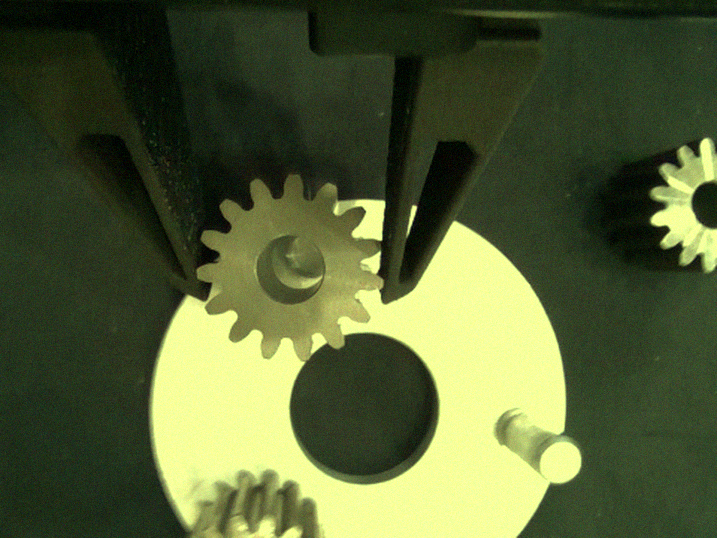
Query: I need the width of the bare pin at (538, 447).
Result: About 1 cm, judging by the image.
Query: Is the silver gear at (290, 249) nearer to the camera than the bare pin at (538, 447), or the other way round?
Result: The closer one is the silver gear.
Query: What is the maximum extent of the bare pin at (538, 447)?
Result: Maybe 3 cm.
